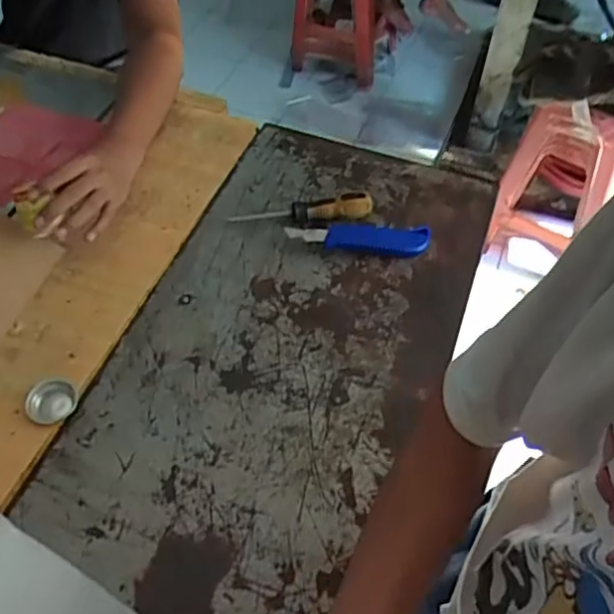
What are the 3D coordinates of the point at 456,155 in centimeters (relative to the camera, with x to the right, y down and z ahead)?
(49.1, -49.7, 213.4)

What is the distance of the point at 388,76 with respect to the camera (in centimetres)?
236.3

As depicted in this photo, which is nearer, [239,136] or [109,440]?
[109,440]

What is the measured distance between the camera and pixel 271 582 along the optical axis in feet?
1.84

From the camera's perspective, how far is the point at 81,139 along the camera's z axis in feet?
2.84

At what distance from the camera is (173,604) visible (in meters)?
0.55

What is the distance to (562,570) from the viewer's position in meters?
0.34

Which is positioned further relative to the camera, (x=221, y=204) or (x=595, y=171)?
(x=595, y=171)

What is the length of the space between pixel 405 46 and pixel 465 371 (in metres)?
2.15

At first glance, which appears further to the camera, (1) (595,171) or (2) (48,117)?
(1) (595,171)

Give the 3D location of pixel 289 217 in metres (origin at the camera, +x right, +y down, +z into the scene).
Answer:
(-0.022, -0.113, 0.814)

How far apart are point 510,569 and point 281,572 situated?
0.761 ft

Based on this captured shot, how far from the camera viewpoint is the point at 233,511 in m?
0.60

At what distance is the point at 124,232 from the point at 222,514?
37.1cm

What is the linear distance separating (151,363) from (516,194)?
1.30 m

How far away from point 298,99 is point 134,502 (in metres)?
1.93

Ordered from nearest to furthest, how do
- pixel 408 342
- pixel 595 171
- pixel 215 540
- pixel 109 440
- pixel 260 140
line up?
pixel 215 540 → pixel 109 440 → pixel 408 342 → pixel 260 140 → pixel 595 171

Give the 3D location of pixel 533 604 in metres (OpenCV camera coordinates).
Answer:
(0.127, 0.167, 0.365)

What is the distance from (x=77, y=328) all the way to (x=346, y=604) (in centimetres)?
44.9

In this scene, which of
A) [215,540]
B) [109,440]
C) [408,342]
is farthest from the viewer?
[408,342]

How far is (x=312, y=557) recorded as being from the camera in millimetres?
574

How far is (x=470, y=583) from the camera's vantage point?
450 millimetres

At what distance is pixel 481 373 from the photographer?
1.347 feet
